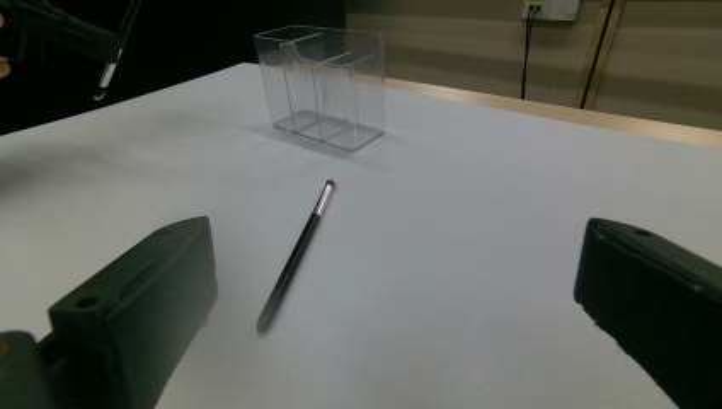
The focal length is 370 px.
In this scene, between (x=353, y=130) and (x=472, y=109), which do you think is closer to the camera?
(x=353, y=130)

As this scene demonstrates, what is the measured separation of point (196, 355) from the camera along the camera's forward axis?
193 mm

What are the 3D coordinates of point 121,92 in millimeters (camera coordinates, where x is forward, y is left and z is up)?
(819, 532, 247)

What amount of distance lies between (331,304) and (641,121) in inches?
17.34

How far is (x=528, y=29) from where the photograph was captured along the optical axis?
52.08 inches

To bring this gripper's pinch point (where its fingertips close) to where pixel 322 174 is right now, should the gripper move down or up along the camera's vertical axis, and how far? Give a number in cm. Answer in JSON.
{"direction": "up", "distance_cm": 3.3}

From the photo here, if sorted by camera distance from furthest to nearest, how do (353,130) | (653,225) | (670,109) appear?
(670,109), (353,130), (653,225)

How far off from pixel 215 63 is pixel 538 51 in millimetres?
1116

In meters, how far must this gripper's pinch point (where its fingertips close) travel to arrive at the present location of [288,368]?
0.11

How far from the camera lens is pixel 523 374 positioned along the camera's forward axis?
0.17m

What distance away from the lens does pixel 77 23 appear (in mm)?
318

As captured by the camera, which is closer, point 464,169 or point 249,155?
point 464,169

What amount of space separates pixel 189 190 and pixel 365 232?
17.1 cm

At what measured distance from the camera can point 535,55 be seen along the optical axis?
1354mm

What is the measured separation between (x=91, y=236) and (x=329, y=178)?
0.630 ft

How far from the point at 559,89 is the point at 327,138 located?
51.67 inches

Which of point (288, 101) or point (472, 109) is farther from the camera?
point (472, 109)

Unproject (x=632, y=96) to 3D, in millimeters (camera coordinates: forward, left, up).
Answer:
(1271, -943, 373)

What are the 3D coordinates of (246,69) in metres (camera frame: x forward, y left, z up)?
(0.658, 0.204, 0.240)

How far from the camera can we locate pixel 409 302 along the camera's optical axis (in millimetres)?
213

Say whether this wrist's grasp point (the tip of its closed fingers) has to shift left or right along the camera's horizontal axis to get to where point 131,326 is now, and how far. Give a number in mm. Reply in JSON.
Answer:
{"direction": "left", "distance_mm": 44}

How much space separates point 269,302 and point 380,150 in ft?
0.67

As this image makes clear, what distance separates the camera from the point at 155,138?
42.7cm

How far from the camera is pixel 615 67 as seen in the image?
125.4 centimetres

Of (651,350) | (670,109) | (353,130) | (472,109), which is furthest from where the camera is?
(670,109)

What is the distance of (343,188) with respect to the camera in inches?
12.48

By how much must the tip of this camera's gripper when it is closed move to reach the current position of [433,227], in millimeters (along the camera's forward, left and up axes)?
(155, -44, -10)
